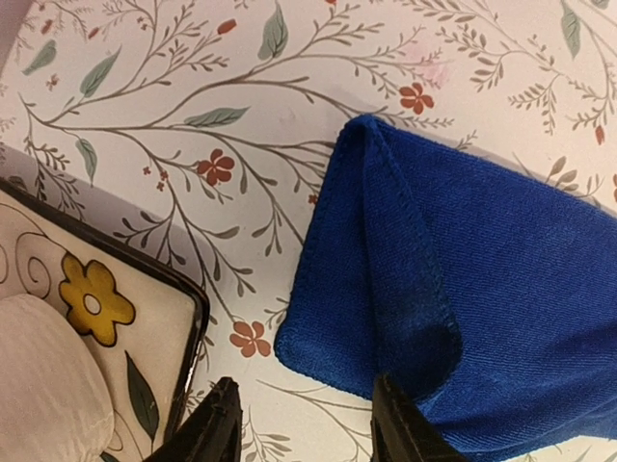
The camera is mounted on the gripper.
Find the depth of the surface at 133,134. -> 5.4 in
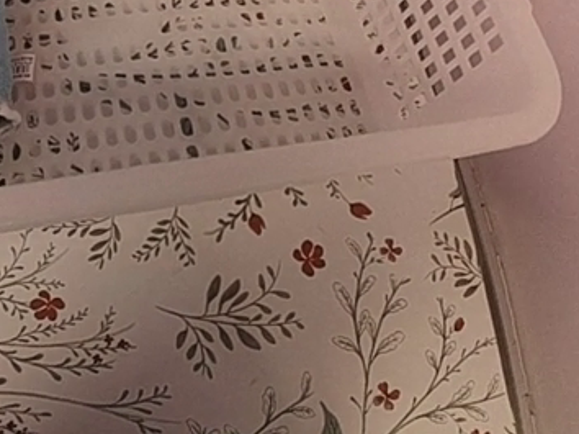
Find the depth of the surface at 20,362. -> 8.7 in
